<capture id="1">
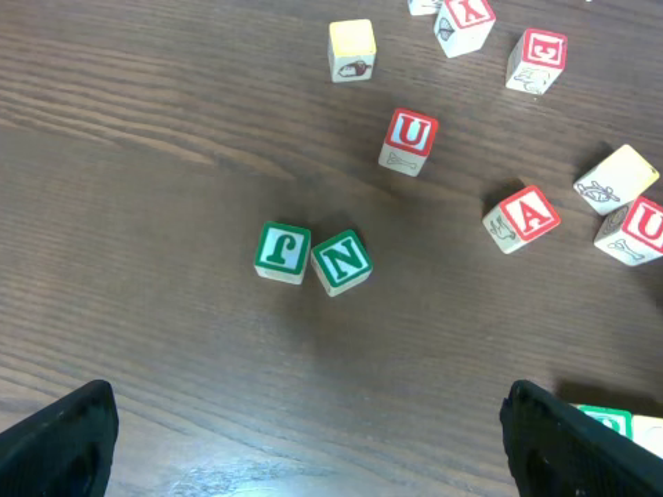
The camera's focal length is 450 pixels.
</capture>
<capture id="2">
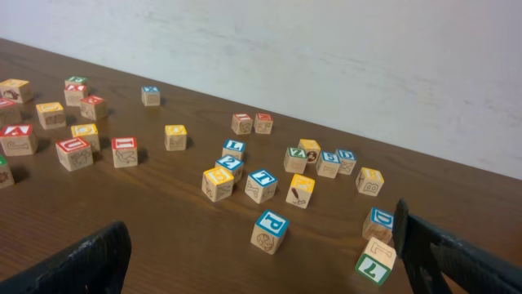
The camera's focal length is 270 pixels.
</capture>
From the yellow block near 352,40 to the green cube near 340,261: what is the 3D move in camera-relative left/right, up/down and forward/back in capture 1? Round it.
left 1 cm, then down 16 cm, then back 4 cm

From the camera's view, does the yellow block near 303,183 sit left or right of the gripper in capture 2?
right

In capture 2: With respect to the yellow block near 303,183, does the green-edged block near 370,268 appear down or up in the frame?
down

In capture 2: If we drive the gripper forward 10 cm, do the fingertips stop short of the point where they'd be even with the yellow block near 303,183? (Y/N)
Y

